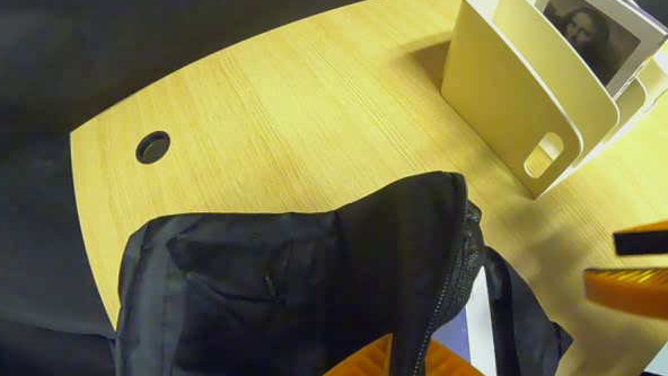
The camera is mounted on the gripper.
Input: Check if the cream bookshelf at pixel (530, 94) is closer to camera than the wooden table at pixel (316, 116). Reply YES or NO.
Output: YES
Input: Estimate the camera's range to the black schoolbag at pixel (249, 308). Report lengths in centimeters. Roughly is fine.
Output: 31
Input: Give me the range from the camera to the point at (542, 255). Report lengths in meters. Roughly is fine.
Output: 0.37
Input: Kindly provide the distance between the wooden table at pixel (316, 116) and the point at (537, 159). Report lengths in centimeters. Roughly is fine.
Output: 30
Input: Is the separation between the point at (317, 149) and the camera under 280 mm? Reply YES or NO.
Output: NO
